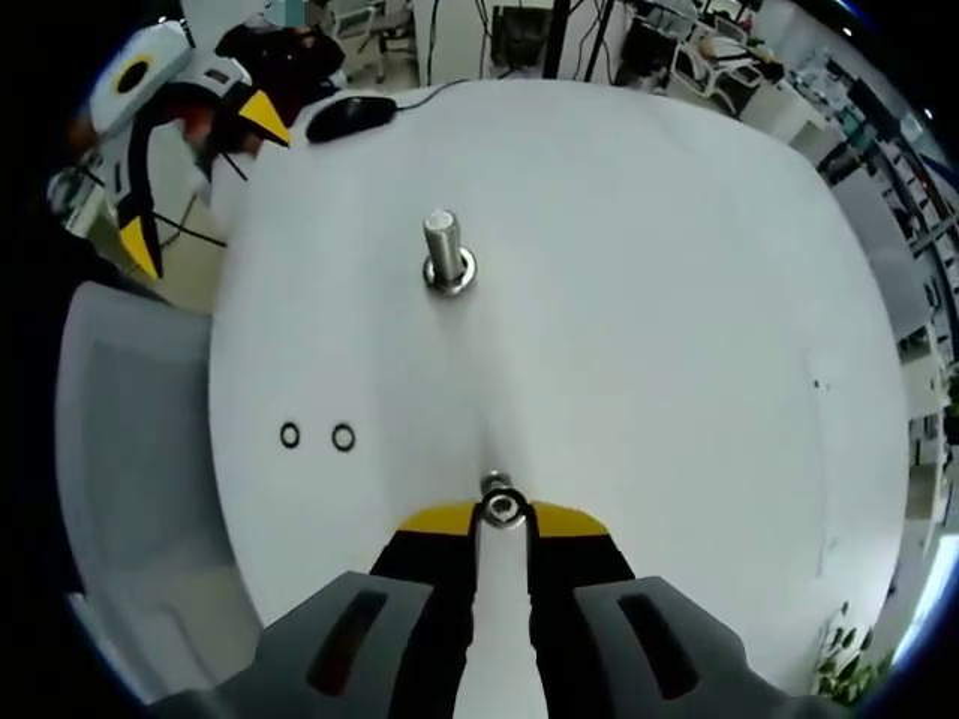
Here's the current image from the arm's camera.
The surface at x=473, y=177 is 0.0 cm above the table.
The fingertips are 6.5 cm off the table.
